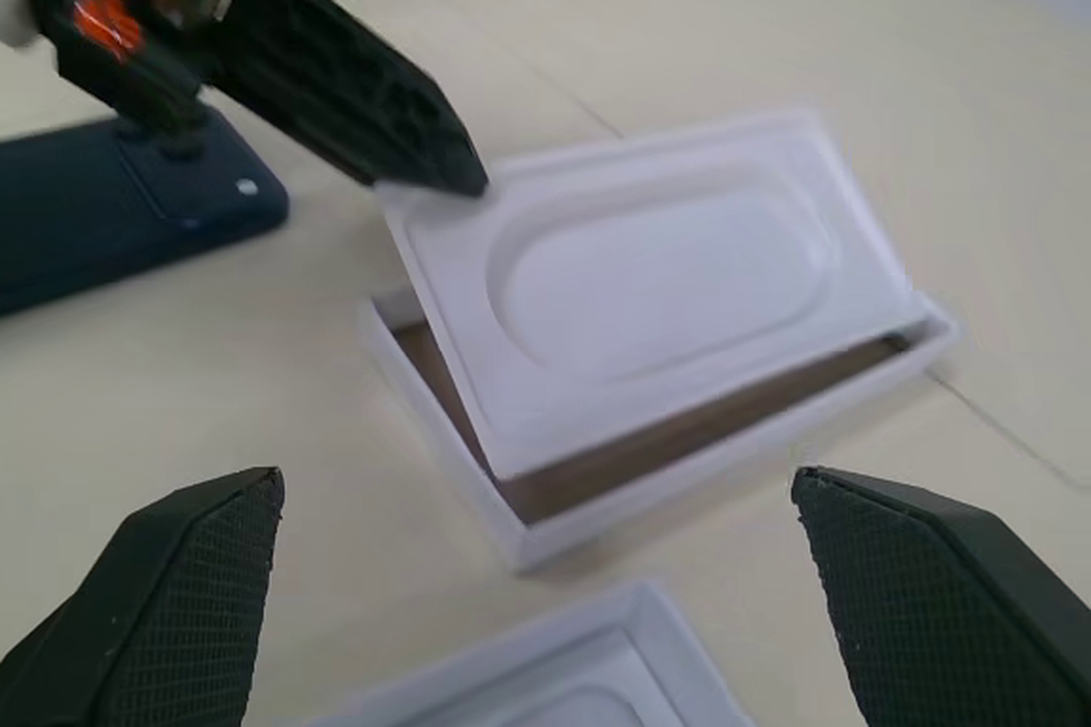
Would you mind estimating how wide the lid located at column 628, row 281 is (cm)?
7.9 cm
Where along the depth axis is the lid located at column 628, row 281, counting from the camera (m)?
0.212 m
